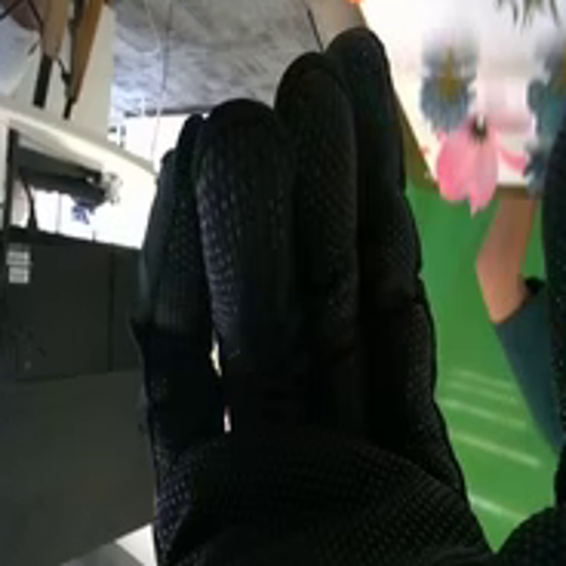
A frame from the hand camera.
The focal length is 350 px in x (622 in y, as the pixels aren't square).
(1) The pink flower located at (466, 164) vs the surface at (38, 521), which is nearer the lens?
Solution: pink flower located at (466, 164)
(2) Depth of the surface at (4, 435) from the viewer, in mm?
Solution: 604
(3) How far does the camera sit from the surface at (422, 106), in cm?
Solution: 23.9
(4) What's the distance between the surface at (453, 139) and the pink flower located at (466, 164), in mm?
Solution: 16
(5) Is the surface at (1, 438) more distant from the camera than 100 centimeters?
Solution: no
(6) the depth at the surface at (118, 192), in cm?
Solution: 75.6
